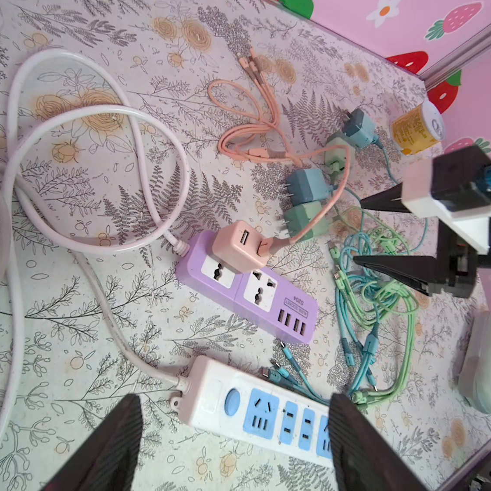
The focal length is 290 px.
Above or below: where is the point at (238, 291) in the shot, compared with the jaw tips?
Above

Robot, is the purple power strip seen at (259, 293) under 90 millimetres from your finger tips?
No

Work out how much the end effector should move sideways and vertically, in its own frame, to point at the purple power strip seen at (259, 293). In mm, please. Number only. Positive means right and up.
(26, -91)

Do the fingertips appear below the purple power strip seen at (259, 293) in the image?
Yes

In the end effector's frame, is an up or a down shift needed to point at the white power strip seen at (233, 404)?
down

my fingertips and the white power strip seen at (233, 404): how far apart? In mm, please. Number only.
182

